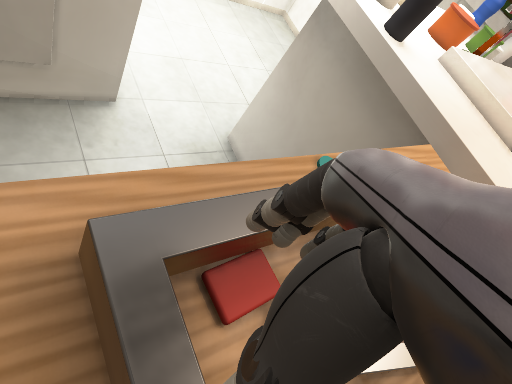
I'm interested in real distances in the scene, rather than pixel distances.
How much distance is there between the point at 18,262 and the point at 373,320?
25.3 cm

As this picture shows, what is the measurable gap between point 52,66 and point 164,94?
0.50 meters

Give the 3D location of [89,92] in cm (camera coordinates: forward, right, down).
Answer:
(126.3, -64.6, -38.6)

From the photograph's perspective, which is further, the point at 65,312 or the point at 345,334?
the point at 65,312

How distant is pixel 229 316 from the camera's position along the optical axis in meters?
0.28

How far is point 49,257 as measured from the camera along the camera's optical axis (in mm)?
242

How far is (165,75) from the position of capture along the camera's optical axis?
159.7 centimetres

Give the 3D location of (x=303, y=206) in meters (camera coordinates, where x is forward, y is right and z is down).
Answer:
(0.150, 0.022, 0.007)

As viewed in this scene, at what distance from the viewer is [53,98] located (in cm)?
121.9

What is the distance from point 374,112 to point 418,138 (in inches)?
6.13

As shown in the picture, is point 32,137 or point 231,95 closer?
point 32,137

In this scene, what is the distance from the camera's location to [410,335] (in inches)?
2.38

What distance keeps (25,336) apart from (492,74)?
1.31m

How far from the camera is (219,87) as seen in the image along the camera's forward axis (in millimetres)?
1763

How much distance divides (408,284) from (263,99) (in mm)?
1351

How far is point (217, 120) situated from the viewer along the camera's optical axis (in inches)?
63.78

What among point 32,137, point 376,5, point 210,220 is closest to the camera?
point 210,220

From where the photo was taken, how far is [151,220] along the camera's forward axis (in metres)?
0.23

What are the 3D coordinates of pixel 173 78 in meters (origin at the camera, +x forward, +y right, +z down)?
(1.615, -0.409, -0.563)

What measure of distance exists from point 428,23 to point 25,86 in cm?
145.5

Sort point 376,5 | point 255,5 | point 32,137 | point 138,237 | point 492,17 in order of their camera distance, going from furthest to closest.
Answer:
point 255,5 → point 492,17 → point 32,137 → point 376,5 → point 138,237

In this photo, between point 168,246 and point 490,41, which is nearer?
point 168,246

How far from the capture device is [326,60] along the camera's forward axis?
1.08 metres
